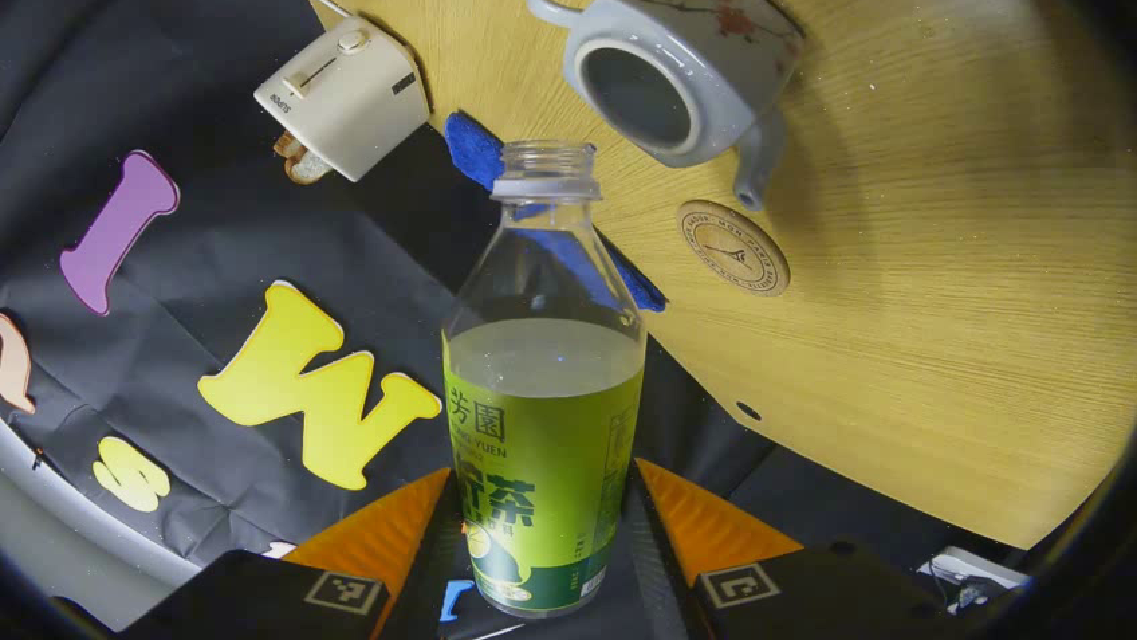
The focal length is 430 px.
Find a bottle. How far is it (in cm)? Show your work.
Pixel: (545, 328)
Edge pixels: (445, 379), (641, 379)
Span in the image = 641 - 445 = 196 px
True span ≈ 5.2 cm
Distance from the camera = focal length · true span / span in the image = 430 · 5.2 / 196 = 11.4 cm
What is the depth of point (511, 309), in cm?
10.7
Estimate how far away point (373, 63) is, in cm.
32.4
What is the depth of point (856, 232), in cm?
17.1
